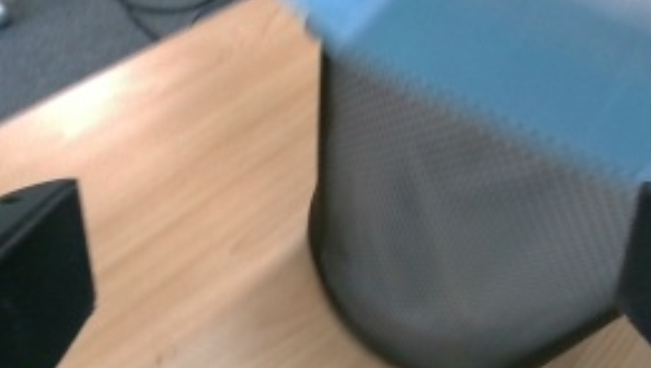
* **far object the surface at (278, 66) vs the surface at (331, 255):** surface at (278, 66)
* **deeper object, the surface at (480, 218) vs the surface at (629, 366):** surface at (629, 366)
* **farthest of the surface at (397, 339) and the surface at (94, 132):** surface at (94, 132)
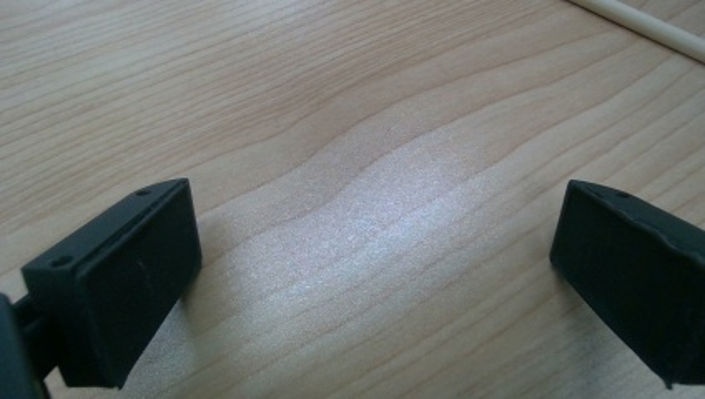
* **far object the surface at (567, 351) vs the surface at (627, 281):** surface at (567, 351)
* **deeper object, the surface at (148, 200) vs the surface at (351, 326):** surface at (351, 326)
